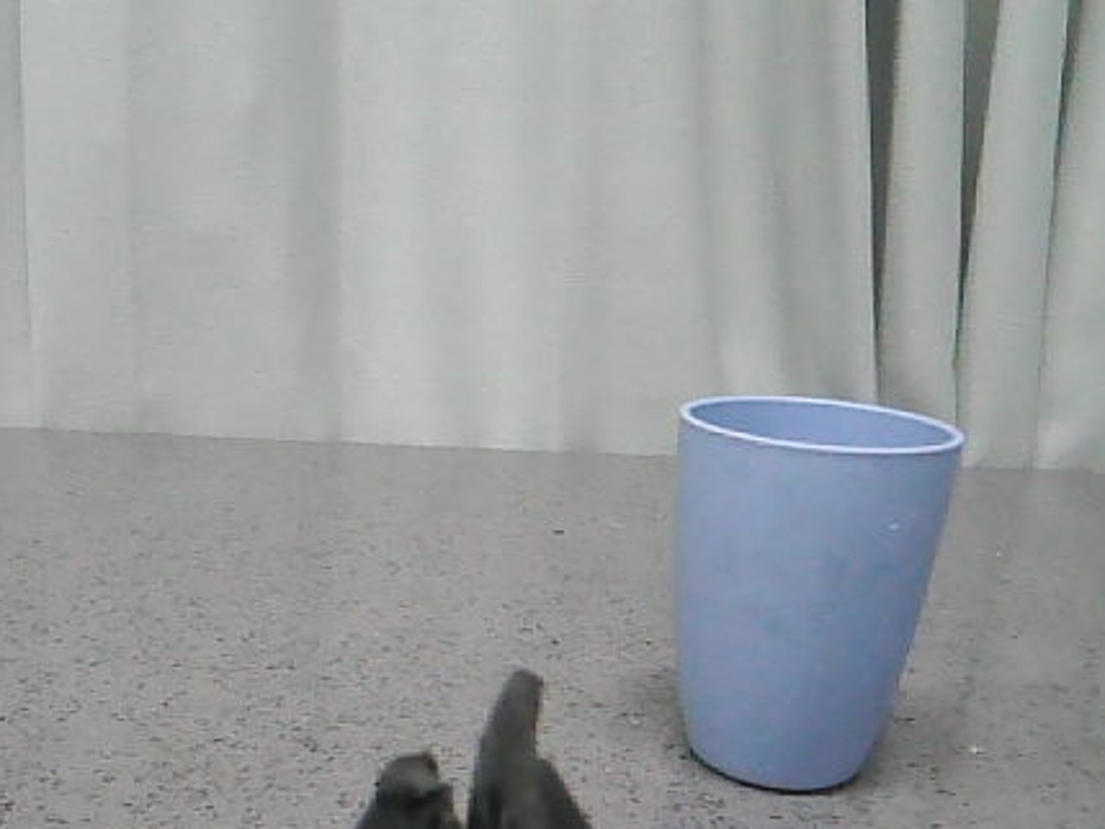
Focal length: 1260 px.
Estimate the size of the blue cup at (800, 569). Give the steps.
True span ≈ 12.2 cm
Opposite edges: (770, 785), (825, 400)
Span in pixels = sqrt((825 - 770)^2 + (785 - 400)^2) = 389 px
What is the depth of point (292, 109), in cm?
73.2
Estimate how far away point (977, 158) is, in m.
0.773
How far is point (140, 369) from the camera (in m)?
0.770
